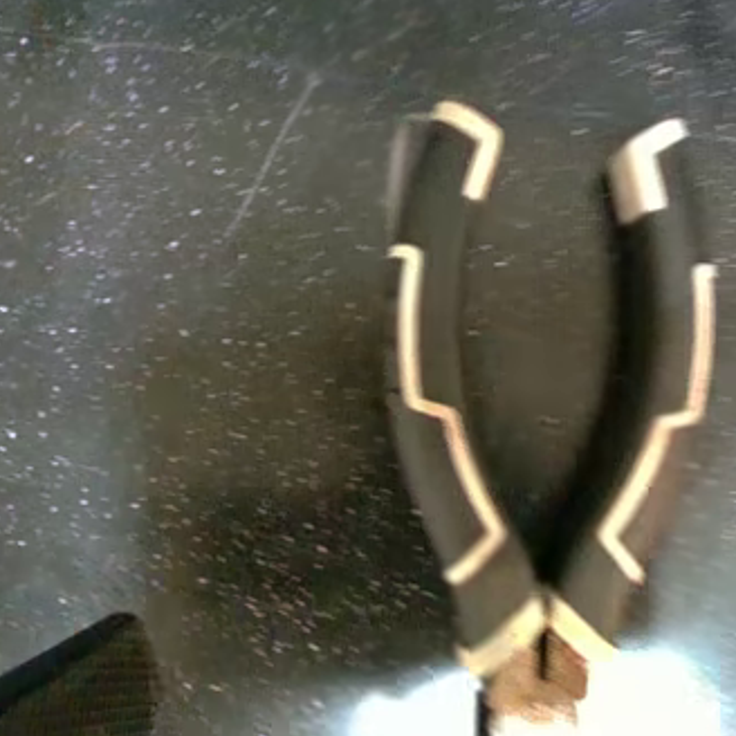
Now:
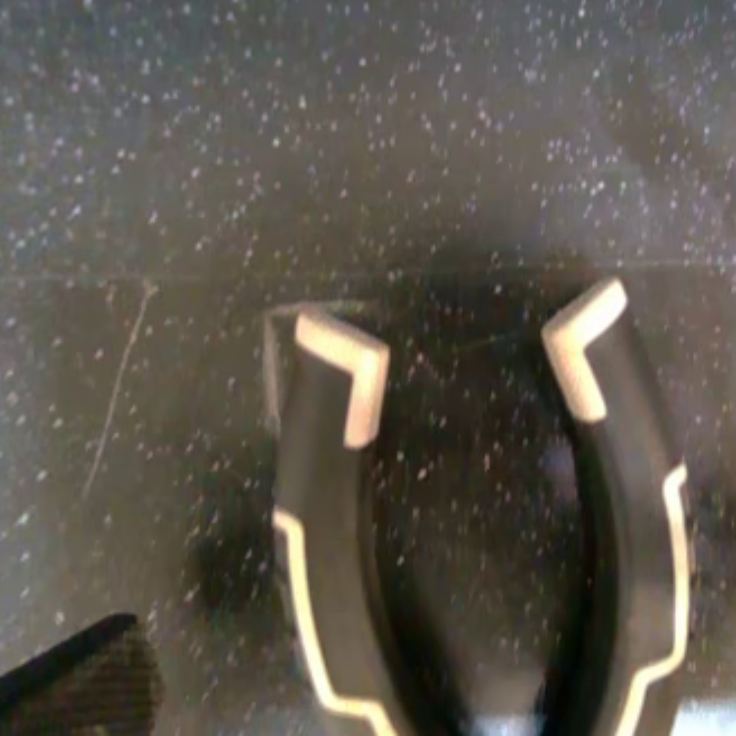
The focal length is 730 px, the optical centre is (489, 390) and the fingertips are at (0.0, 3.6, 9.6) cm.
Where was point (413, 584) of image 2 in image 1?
[479, 355]
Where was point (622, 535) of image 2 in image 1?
[658, 307]
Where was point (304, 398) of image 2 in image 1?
[437, 158]
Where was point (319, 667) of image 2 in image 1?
[415, 371]
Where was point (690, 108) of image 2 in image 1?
out of view
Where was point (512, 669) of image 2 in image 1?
[549, 444]
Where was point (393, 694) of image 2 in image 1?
[468, 408]
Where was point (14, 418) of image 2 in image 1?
[184, 161]
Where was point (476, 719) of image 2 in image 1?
[514, 484]
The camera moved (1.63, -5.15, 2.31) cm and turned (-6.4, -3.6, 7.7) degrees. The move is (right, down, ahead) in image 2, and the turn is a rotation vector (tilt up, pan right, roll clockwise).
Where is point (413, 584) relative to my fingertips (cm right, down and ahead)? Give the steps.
Match in image 1: (479, 355)
Lens distortion: small
With the camera's turn undone = (479, 355) rotated by (6.4, 3.6, -7.7) degrees = (515, 271)
Parallax in y = 271 - 584 = -313 px
Pixels from centre = 271 - 390 = -119 px
Depth = (focal length * move down - pixels from centre * move ahead) / parallax = (730 * (-5.15) - (-119) * 2.31) / (-313) = (-3759.5 - (-274.89)) / (-313) = -3484.61 / (-313) = 11.1 cm
Right of the camera = (x - centre x) * depth / focal length = (413 - 489) * 11.1 / 730 = -1.2 cm
Down from the camera = (y - centre y) * depth / focal length = (584 - 390) * 11.1 / 730 = 2.9 cm
From the fingertips = (right, down, depth) - fingertips = (-1.2, 2.9, 11.1) - (0.0, 3.6, 9.6) = (-1.2, -0.7, 1.5) cm
If I closed now, would that point be between the fingertips? maybe
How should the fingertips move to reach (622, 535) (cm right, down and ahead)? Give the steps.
Match in image 1: (658, 307)
Lens distortion: small
With the camera's turn undone = (658, 307) rotated by (6.4, 3.6, -7.7) degrees = (692, 195)
Parallax in y = 195 - 535 = -340 px
Pixels from centre = 195 - 390 = -195 px
Depth = (focal length * move down - pixels from centre * move ahead) / parallax = (730 * (-5.15) - (-195) * 2.31) / (-340) = (-3759.5 - (-450.45)) / (-340) = -3309.05 / (-340) = 9.7 cm
Right of the camera = (x - centre x) * depth / focal length = (622 - 489) * 9.7 / 730 = 1.8 cm
Down from the camera = (y - centre y) * depth / focal length = (535 - 390) * 9.7 / 730 = 1.9 cm
From the fingertips = (right, down, depth) - fingertips = (1.8, 1.9, 9.7) - (0.0, 3.6, 9.6) = (1.8, -1.7, 0.1) cm
If I closed now, would that point be between the fingertips? maybe
